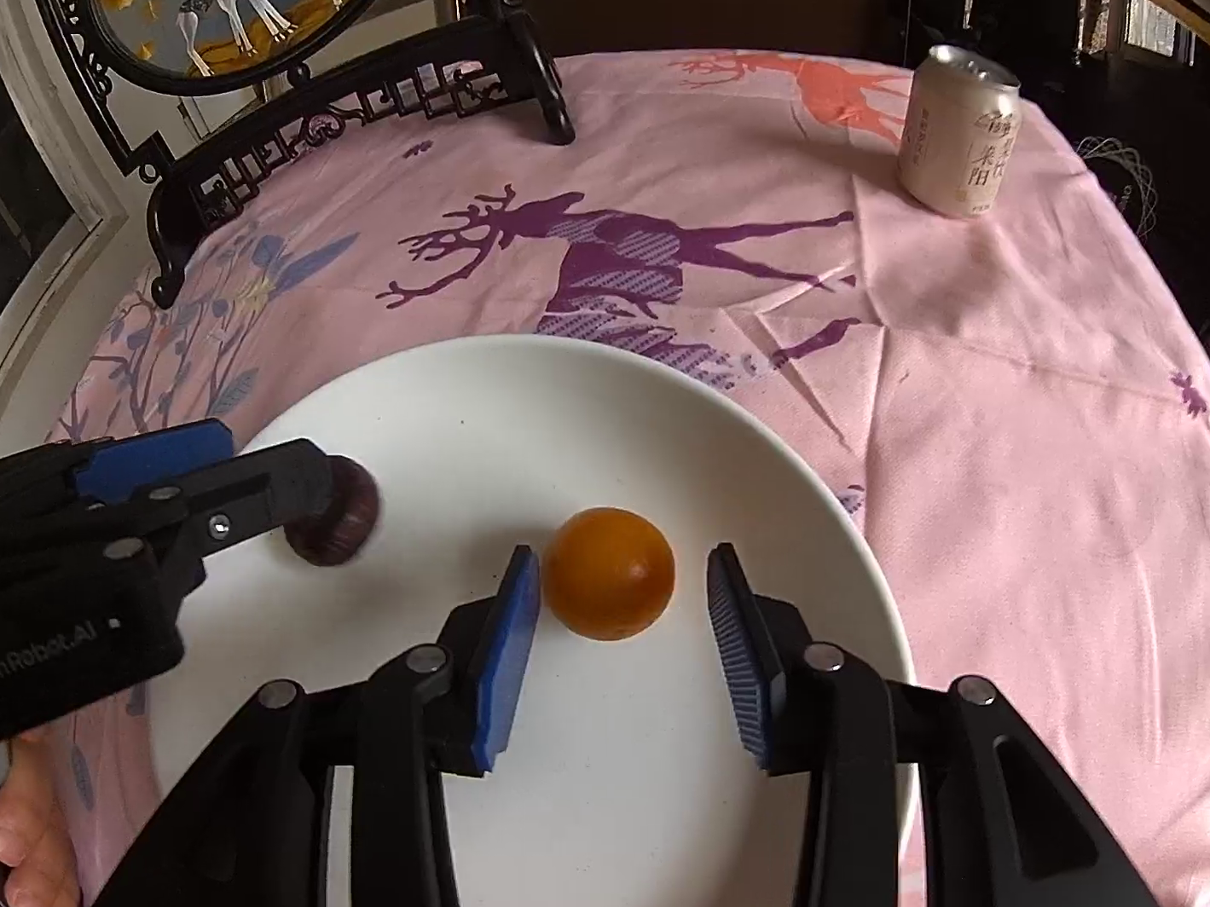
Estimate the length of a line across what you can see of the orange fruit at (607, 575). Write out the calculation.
Actual span ~ 3.4 cm
Edge pixels: (607, 507), (607, 642)
Span in pixels = 642 - 507 = 135 px
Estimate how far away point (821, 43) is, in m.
0.71
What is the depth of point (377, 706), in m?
0.06
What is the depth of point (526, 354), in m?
0.17
